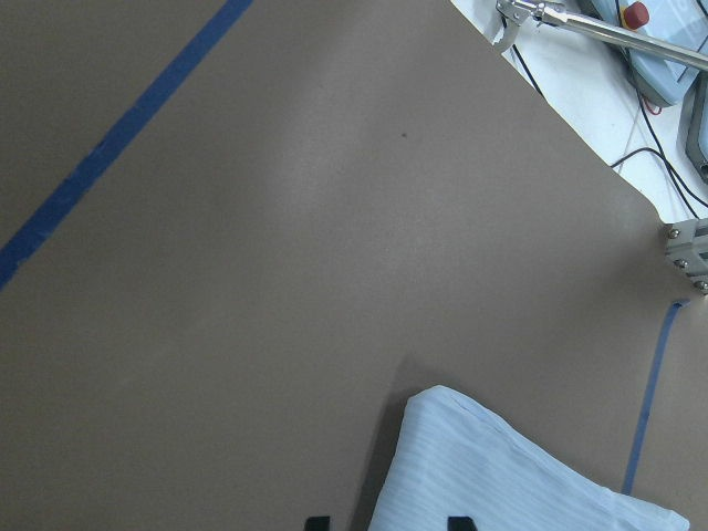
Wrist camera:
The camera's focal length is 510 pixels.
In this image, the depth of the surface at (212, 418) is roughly 0.237 meters.
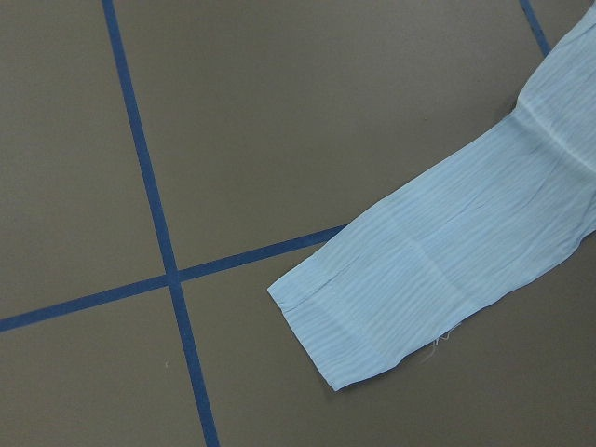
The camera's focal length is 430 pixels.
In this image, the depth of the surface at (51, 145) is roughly 0.377 meters.
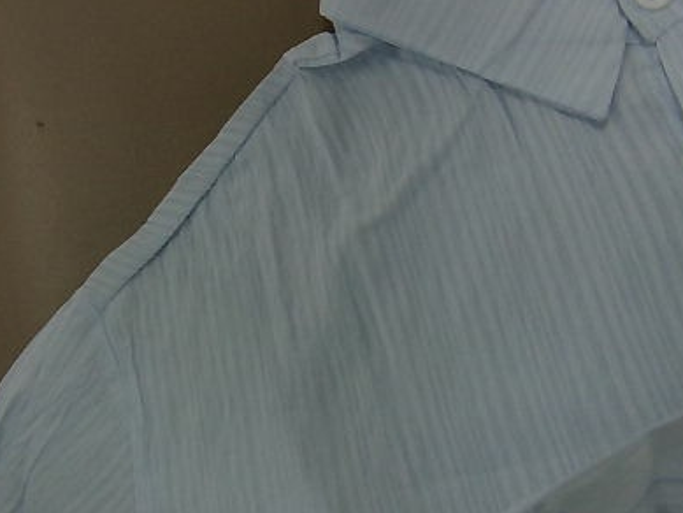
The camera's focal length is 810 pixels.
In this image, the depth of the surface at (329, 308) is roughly 0.312 meters.
